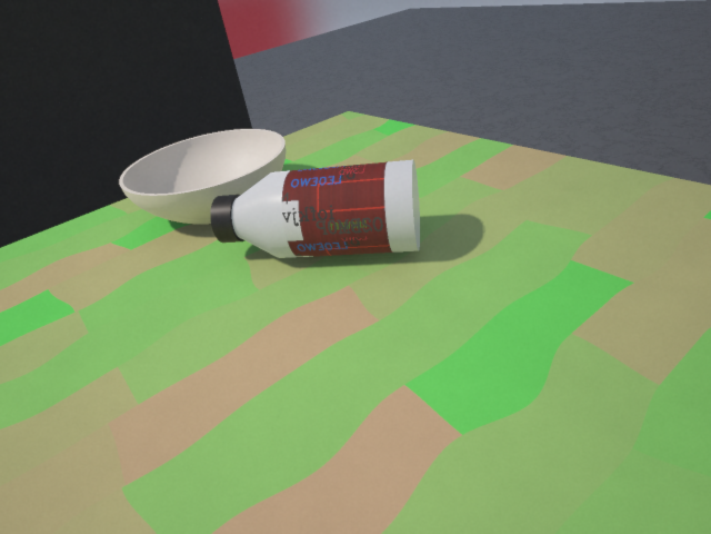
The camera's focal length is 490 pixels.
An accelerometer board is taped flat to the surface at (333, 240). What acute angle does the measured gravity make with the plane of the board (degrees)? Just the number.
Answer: 12
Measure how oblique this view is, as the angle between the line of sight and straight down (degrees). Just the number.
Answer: 57
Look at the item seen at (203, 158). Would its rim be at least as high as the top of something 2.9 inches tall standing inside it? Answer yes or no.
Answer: No.
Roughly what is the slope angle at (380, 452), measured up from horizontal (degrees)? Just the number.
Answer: 0
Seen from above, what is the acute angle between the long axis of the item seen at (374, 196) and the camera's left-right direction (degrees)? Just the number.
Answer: 8
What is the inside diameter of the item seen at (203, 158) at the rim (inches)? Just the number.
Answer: 4.8
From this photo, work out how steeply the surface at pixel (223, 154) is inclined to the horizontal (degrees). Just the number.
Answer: 56
